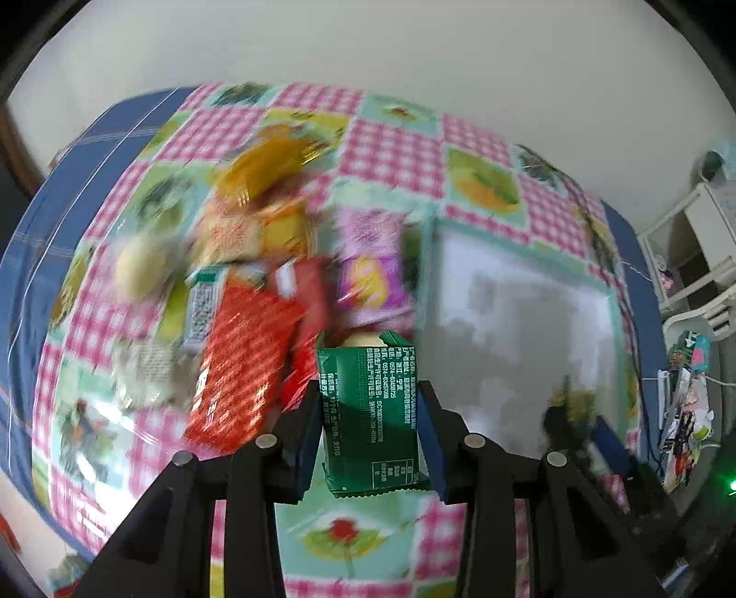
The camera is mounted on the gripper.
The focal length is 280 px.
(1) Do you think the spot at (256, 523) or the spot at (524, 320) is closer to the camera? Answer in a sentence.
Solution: The nearer to the camera, of the spot at (256, 523) and the spot at (524, 320), is the spot at (256, 523).
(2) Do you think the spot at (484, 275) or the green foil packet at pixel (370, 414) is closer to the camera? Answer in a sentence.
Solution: The nearer to the camera, of the spot at (484, 275) and the green foil packet at pixel (370, 414), is the green foil packet at pixel (370, 414).
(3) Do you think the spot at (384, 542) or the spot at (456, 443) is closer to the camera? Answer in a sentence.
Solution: The nearer to the camera, of the spot at (384, 542) and the spot at (456, 443), is the spot at (456, 443).
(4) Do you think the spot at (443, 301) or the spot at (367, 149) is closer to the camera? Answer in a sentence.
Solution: The nearer to the camera, of the spot at (443, 301) and the spot at (367, 149), is the spot at (443, 301).
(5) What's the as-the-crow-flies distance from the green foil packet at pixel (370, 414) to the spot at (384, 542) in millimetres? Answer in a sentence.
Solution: The distance separating the green foil packet at pixel (370, 414) and the spot at (384, 542) is roughly 148 millimeters.
